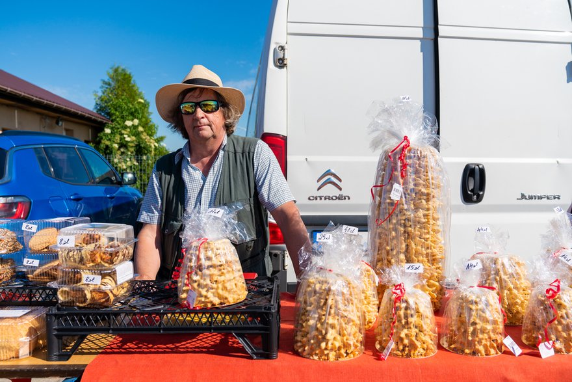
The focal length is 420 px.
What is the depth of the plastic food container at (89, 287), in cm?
141.6
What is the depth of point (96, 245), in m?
1.442
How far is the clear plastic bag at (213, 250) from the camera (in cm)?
143.7
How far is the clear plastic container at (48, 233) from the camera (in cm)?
182.0
